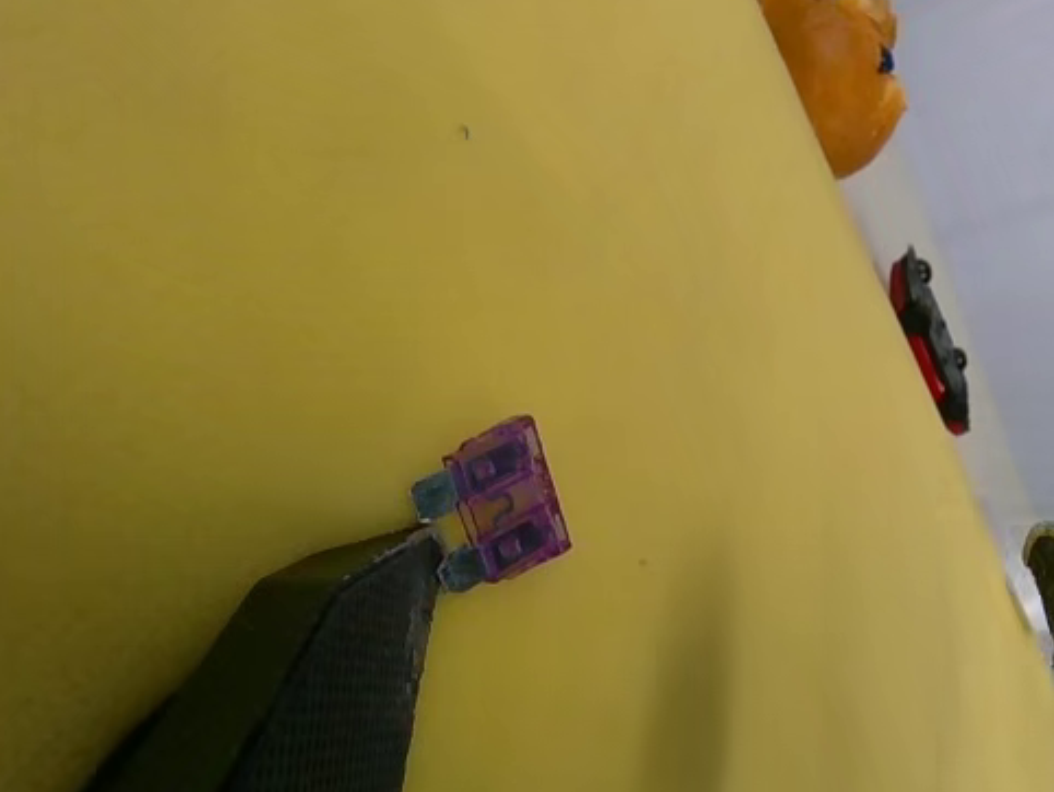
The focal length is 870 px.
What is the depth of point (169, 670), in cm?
6.9
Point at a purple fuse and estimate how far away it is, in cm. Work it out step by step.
Location: (501, 502)
Edge pixels: (466, 440), (515, 576)
Span in the image = √((515 - 466)² + (576 - 440)²) = 145 px
Real span ≈ 1.7 cm
Distance from the camera = focal length × real span / span in the image = 870 × 1.7 / 145 = 10.2 cm
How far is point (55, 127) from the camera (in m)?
0.072
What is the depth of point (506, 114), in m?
0.132
